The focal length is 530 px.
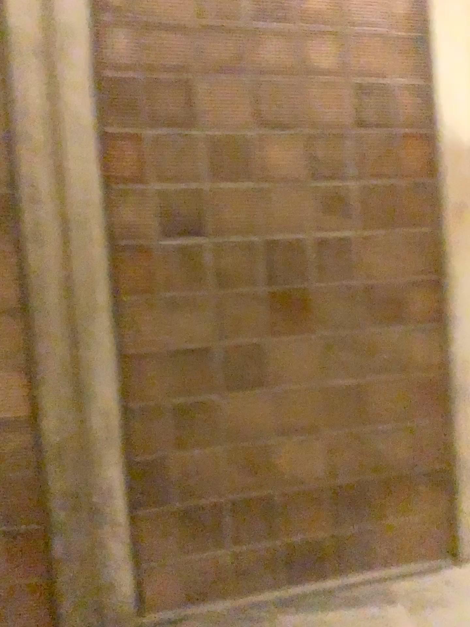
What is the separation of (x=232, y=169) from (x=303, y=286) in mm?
672

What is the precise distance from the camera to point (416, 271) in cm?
279

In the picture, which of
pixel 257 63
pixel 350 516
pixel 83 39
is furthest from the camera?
pixel 350 516

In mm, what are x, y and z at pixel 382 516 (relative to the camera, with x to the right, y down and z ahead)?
(771, 1083, 2787)

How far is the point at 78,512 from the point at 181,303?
1060mm

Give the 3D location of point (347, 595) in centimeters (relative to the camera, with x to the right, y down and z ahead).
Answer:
(56, 141, 263)

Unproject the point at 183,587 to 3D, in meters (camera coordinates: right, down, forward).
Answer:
(-0.25, 1.33, 2.54)

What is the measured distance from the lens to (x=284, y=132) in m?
2.60

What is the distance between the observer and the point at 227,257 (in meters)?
2.55

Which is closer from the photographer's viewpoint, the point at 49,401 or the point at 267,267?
the point at 49,401

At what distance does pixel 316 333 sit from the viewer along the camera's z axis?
8.75ft

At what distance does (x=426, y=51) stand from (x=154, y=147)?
5.00 feet

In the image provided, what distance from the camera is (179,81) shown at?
8.09 ft

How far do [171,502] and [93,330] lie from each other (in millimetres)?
900

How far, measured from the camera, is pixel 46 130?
2.33 meters

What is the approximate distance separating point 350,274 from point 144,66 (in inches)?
55.1

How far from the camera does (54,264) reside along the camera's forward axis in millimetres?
2346

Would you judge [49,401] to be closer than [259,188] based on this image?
Yes

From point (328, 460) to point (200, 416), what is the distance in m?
0.71

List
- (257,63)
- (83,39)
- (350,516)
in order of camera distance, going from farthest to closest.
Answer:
(350,516)
(257,63)
(83,39)

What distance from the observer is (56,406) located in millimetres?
2369

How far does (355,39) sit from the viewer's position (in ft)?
8.71

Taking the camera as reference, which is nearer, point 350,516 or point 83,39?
point 83,39
